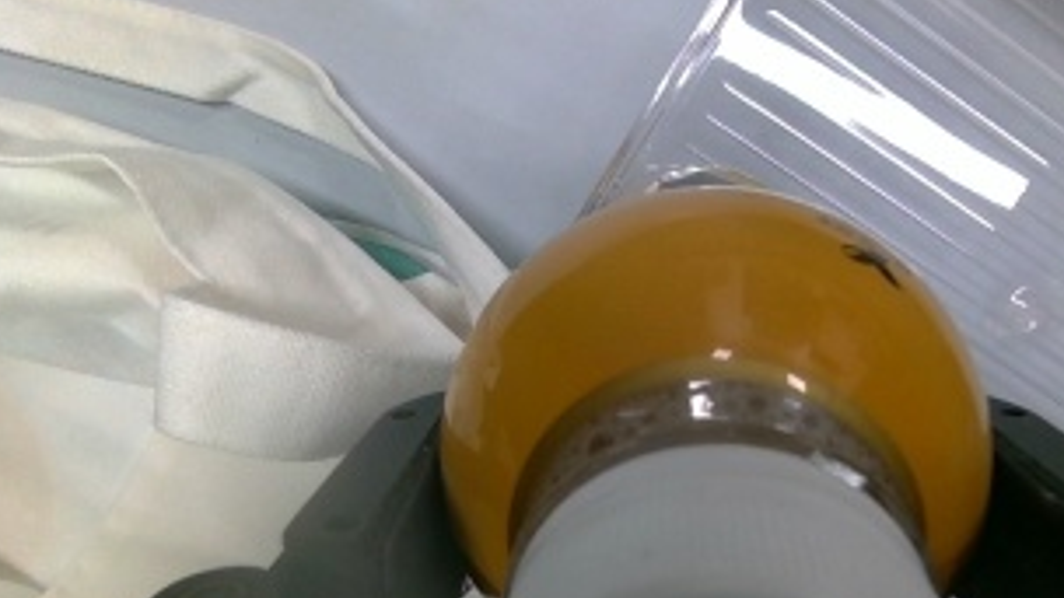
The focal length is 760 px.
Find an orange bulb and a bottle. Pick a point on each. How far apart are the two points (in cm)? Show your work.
Orange bulb: pixel (705, 285), depth ≈ 7.5 cm
Bottle: pixel (719, 438), depth ≈ 6.7 cm
Difference in the image plane ≈ 1.5 cm
Depth difference = 7.5 - 6.7 = 0.8 cm
Straight-line distance = sqrt(difference in the image plane^2 + depth difference^2) = sqrt(1.5^2 + 0.8^2) = 1.7 cm
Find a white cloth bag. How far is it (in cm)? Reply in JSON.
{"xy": [190, 389], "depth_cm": 13.0}
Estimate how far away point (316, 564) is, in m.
0.07
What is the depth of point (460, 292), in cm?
21.5
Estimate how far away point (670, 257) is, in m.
0.08
